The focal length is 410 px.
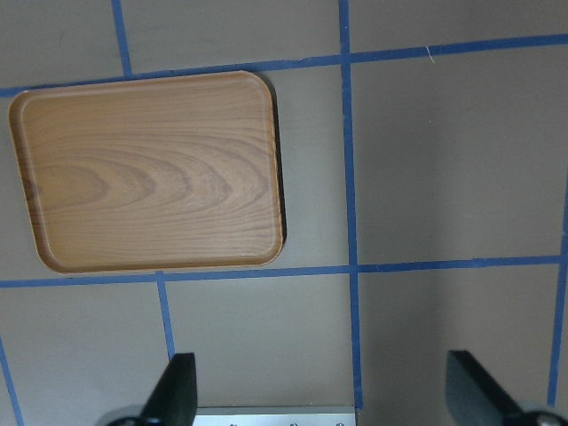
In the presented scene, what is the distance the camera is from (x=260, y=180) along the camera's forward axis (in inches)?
18.54

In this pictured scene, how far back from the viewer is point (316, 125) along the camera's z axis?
1.509 ft

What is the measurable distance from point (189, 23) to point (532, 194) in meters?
0.432

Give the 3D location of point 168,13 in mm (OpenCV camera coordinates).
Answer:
(-124, -211, 431)

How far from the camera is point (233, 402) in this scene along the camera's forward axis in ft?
1.757

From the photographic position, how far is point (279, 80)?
0.448m

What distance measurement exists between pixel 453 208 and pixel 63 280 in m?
0.472

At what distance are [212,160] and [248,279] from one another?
0.486 ft

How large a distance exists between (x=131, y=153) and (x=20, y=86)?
0.136m

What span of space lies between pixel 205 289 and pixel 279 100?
0.239 meters

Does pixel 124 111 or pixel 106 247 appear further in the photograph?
pixel 106 247

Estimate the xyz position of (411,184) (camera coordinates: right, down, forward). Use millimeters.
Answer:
(144, -35, 476)

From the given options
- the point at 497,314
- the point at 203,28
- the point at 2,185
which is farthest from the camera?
the point at 497,314

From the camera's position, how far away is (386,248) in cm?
49.3

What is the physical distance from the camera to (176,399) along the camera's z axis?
0.400 feet

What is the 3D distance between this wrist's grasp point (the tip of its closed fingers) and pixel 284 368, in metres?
0.392

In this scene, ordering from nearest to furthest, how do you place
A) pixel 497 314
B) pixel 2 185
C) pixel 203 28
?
pixel 203 28, pixel 2 185, pixel 497 314

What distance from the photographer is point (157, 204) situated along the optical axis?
1.553ft

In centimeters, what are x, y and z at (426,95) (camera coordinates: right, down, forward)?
(15.5, -13.2, 45.5)

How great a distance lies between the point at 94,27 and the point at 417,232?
42.3cm

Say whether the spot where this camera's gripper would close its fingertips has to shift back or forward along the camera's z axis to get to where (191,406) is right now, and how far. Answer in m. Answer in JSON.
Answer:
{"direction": "back", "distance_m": 0.020}

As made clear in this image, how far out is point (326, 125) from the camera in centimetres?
46.0

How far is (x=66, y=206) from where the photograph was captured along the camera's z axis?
47.2 centimetres

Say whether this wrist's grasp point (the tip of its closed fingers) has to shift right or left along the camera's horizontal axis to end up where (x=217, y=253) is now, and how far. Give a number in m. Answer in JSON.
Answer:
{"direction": "left", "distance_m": 0.094}

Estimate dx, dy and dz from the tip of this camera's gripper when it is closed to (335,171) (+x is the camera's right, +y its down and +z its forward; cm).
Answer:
(4.4, -10.7, 31.1)

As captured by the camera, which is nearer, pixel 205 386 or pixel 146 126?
pixel 146 126

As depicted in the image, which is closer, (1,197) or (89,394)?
(1,197)
